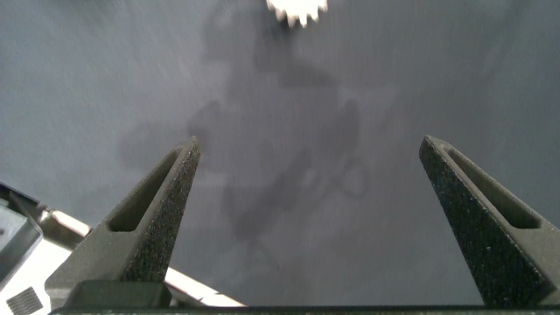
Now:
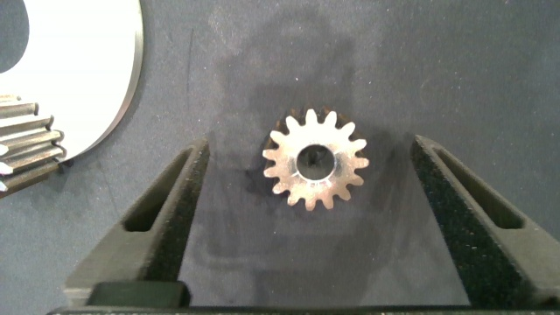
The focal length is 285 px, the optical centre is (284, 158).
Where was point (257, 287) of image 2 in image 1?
[241, 107]
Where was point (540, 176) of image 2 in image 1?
[439, 38]
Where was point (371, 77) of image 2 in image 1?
out of view
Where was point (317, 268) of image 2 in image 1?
[286, 95]
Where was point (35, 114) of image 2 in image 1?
out of view
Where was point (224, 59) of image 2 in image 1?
out of view
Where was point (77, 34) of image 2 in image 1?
out of view
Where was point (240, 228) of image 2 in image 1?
[233, 54]
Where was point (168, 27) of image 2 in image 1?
out of view
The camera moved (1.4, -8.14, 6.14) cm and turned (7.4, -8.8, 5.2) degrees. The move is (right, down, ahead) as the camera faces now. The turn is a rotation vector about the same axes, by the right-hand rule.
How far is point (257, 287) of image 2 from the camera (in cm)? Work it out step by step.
Same point in image 1: (241, 107)
Lens distortion: small
With the camera's turn undone = (241, 107) rotated by (-7.4, 8.8, -5.2) degrees = (283, 147)
Shift in y = 147 - 287 = -140 px
Pixels from centre = 147 - 158 = -11 px
Depth = (focal length * move down - pixels from centre * move ahead) / shift = (285 * (-8.14) - (-11) * 6.14) / (-140) = (-2319.9 - (-67.54)) / (-140) = -2252.36 / (-140) = 16.1 cm
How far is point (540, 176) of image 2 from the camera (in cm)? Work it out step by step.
Same point in image 1: (439, 38)
Lens distortion: small
With the camera's turn undone = (439, 38) rotated by (-7.4, 8.8, -5.2) degrees = (480, 54)
Shift in y = 54 - 176 = -122 px
Pixels from centre = 54 - 158 = -104 px
Depth = (focal length * move down - pixels from centre * move ahead) / shift = (285 * (-8.14) - (-104) * 6.14) / (-122) = (-2319.9 - (-638.56)) / (-122) = -1681.34 / (-122) = 13.8 cm
